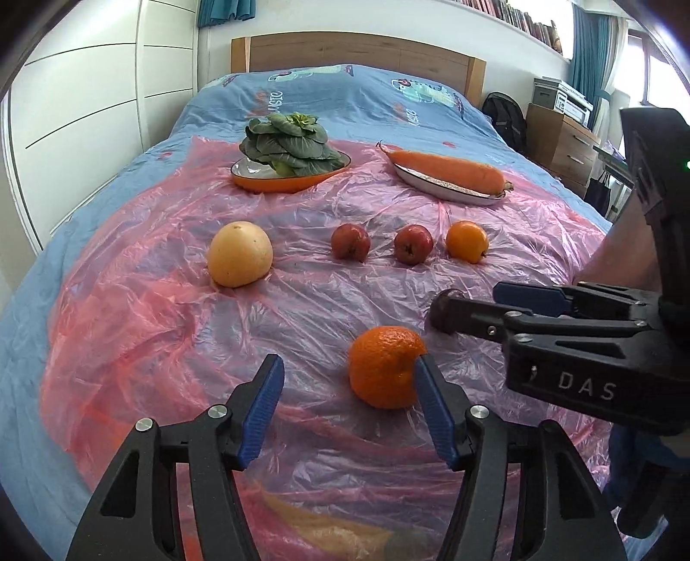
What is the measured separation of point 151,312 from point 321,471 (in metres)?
0.140

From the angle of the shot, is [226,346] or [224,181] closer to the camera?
[226,346]

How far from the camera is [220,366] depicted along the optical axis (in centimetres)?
13.2

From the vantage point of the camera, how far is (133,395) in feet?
0.334

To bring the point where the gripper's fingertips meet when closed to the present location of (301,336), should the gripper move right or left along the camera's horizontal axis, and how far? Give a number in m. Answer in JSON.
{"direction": "left", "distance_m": 0.027}

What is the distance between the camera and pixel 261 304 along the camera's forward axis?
17.3cm

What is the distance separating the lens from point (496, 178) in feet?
1.084

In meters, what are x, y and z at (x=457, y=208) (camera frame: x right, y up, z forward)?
(0.135, 0.101, 0.291)

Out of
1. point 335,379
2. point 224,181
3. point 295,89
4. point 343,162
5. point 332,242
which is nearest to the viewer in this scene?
point 335,379

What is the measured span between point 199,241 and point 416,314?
189 millimetres

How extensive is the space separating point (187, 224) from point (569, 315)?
320 mm

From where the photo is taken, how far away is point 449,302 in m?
0.136

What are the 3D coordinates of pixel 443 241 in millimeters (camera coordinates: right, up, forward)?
(93, 47, 237)

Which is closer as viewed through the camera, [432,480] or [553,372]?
[553,372]

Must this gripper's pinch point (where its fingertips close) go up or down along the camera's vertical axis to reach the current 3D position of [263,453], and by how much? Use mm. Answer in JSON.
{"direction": "down", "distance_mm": 42}

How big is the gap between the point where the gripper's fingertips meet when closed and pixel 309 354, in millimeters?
26

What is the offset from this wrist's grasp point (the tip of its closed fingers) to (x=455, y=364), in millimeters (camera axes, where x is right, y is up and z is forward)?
(67, -10, 17)

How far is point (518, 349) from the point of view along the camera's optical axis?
0.072 meters

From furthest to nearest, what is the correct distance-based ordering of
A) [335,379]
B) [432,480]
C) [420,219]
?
[420,219], [335,379], [432,480]

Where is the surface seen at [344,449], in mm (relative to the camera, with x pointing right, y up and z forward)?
(-1, -76, 111)

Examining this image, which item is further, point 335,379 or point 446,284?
point 446,284

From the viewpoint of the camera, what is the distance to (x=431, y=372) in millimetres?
98

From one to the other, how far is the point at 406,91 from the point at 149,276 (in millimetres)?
1192

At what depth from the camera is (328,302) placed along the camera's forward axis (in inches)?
6.97

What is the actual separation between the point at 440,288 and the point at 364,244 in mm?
69

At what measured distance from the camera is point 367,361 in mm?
120

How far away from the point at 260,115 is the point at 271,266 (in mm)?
872
